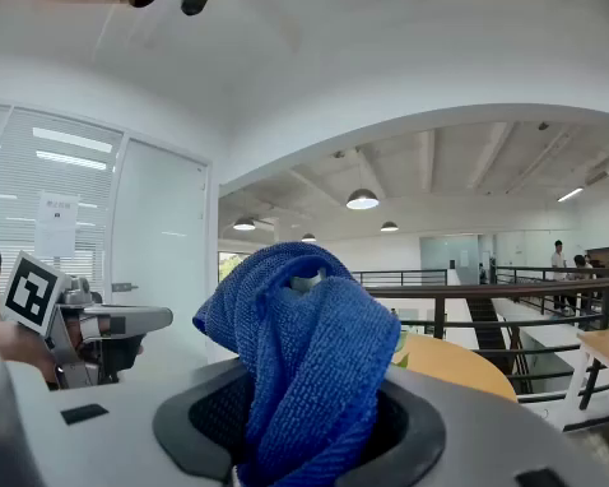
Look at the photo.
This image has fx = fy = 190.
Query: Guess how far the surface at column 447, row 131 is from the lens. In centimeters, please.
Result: 289.8 cm.
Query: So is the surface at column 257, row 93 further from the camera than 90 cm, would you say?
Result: Yes.
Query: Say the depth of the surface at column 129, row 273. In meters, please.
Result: 1.261 m.
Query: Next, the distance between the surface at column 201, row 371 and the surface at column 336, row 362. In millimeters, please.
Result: 61 mm.
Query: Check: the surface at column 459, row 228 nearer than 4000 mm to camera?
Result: No.
